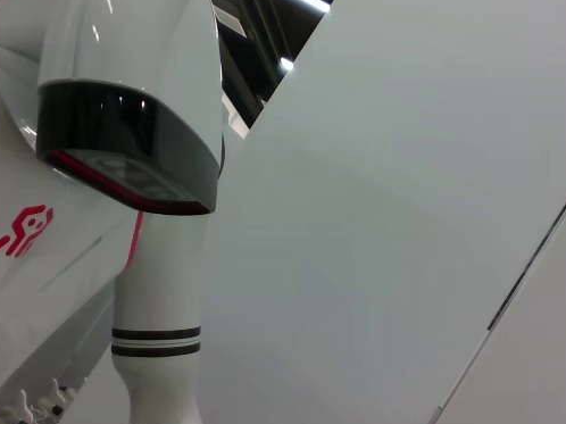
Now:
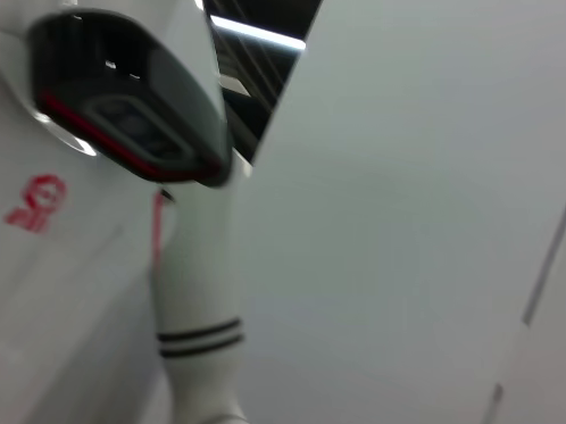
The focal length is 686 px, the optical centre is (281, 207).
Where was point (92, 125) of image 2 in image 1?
[92, 171]
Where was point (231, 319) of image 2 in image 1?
[189, 329]
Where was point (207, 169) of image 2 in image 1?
[196, 208]
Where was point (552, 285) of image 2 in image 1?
[505, 321]
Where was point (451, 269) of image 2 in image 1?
[413, 288]
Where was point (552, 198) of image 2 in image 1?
[523, 237]
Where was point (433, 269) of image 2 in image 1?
[396, 284]
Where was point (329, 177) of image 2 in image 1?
[312, 174]
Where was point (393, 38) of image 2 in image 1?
[401, 46]
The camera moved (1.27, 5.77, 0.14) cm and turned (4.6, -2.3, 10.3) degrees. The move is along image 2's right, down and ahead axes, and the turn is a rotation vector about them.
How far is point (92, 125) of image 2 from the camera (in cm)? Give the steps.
Same point in image 1: (92, 171)
Lens distortion: small
Without the rotation = (92, 171) rotated by (-4.6, 2.3, -10.3) degrees = (123, 258)
Parallax in y = 258 - 125 = 133 px
Pixels from centre = 258 - 207 = 51 px
Depth = (focal length · move down - pixels from centre · move ahead) / parallax = (686 · 5.77 - 51 · 0.14) / 133 = (3958.22 - 7.14) / 133 = 3951.08 / 133 = 29.7 cm
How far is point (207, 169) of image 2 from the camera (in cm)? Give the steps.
Same point in image 1: (196, 208)
Lens distortion: small
Without the rotation = (196, 208) rotated by (-4.6, 2.3, -10.3) degrees = (230, 276)
Parallax in y = 276 - 169 = 107 px
Pixels from centre = 276 - 207 = 69 px
Depth = (focal length · move down - pixels from centre · move ahead) / parallax = (686 · 5.77 - 69 · 0.14) / 107 = (3958.22 - 9.66) / 107 = 3948.56 / 107 = 36.9 cm
